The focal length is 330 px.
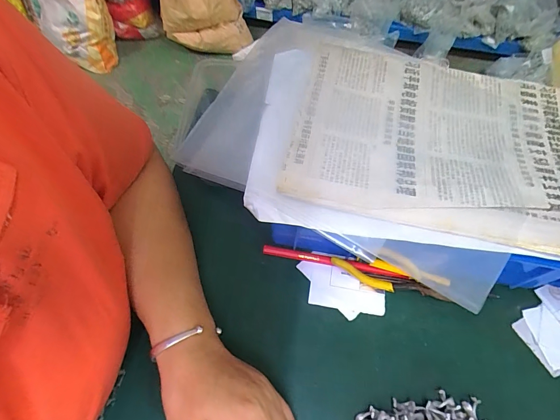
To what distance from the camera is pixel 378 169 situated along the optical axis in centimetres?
28.7

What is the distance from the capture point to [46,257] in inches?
7.37

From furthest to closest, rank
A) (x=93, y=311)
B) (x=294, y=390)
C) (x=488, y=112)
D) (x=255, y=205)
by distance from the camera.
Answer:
(x=488, y=112) → (x=294, y=390) → (x=255, y=205) → (x=93, y=311)

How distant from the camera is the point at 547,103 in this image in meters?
0.324

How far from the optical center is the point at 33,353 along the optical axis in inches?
7.42

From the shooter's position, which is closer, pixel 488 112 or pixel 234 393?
pixel 234 393

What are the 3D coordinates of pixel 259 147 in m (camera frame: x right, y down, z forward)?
(-0.019, -0.057, 0.303)

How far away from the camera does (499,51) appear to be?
1.467m

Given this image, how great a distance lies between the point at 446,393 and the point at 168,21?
7.609ft

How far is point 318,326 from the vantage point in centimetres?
31.5

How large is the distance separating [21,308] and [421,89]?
366 mm

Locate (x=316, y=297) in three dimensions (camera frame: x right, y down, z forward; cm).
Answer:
(3.6, 8.7, 32.7)

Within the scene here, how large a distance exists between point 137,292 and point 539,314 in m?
0.376

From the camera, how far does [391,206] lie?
0.872 feet

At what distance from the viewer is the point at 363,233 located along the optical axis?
258mm

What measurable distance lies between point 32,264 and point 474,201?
304 mm

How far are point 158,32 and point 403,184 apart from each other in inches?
91.09

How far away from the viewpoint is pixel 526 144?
0.998ft

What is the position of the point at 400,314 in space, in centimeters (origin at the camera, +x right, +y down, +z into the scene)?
(11.7, 10.1, 31.9)

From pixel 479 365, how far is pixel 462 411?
0.042m

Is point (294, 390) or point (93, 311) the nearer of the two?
point (93, 311)

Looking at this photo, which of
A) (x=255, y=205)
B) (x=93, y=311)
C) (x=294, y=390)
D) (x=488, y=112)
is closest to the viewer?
(x=93, y=311)
